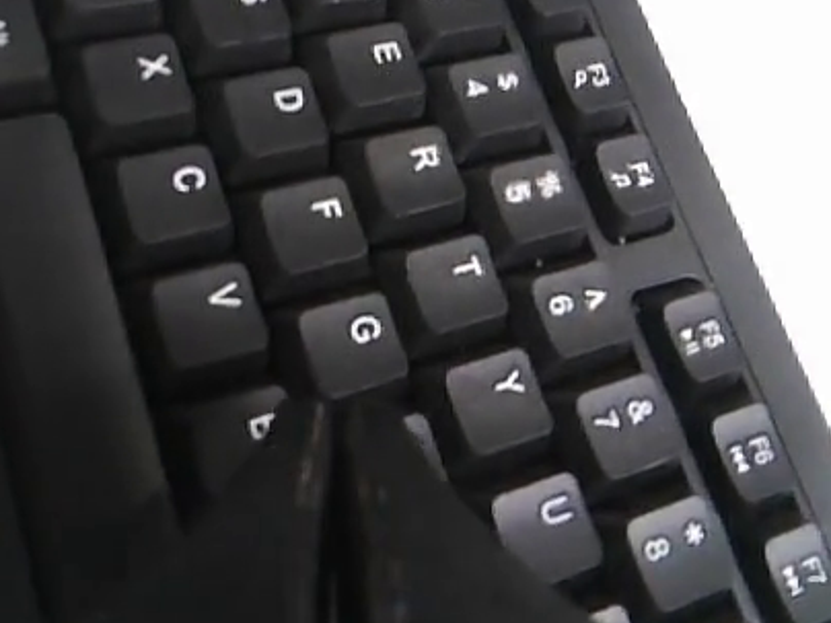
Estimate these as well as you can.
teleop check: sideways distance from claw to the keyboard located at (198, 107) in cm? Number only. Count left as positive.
2.1

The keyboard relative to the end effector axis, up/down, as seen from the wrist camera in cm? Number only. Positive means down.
-3.8

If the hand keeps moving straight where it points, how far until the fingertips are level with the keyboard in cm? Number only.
5.5

